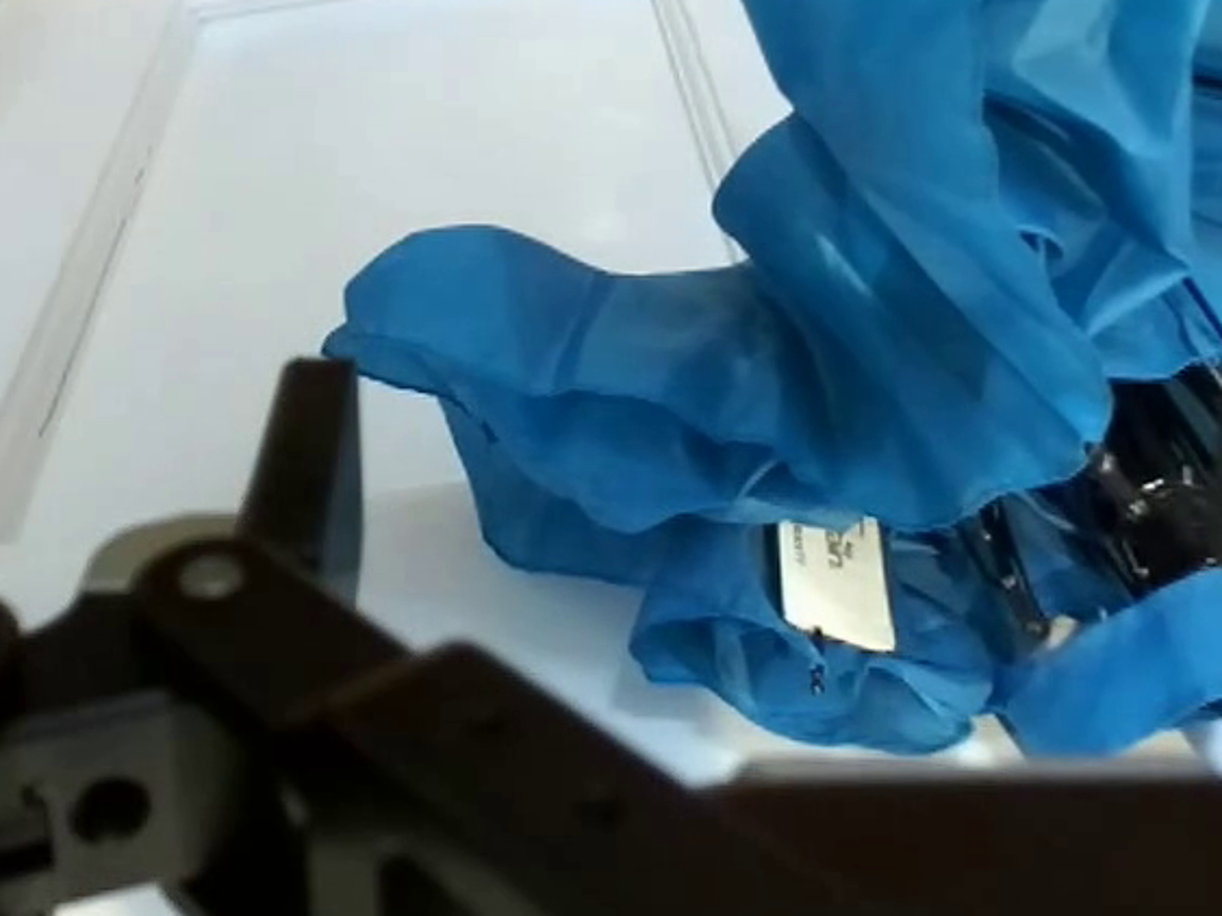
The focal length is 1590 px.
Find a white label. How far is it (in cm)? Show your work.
Pixel: (836, 587)
Endpoints: (833, 530), (839, 640)
Apparent span = √((839 − 833)² + (640 − 530)²) = 110 px
Physical span ≈ 2.8 cm
Depth = focal length × physical span ÷ apparent span = 1590 × 2.8 ÷ 110 = 40.5 cm
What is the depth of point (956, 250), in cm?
33.9
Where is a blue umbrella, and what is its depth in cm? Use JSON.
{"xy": [1108, 14], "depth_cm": 32.9}
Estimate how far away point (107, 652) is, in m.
0.114
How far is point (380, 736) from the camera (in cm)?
9.0
